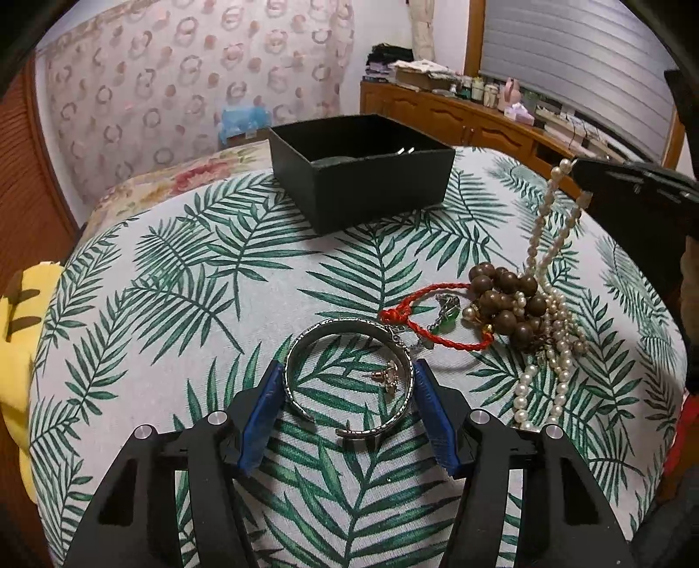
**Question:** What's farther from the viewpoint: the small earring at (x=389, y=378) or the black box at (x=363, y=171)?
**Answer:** The black box is the more distant one.

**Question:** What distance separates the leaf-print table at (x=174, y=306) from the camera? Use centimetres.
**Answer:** About 15.2 cm from the camera.

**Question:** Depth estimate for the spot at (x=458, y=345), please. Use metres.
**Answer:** That's 0.124 m.

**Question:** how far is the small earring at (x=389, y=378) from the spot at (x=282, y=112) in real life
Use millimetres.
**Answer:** It's about 2127 mm.

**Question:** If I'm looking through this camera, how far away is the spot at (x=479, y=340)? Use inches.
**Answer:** It's 5.6 in away.

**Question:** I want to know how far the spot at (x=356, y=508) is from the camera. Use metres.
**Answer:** It's 0.089 m away.

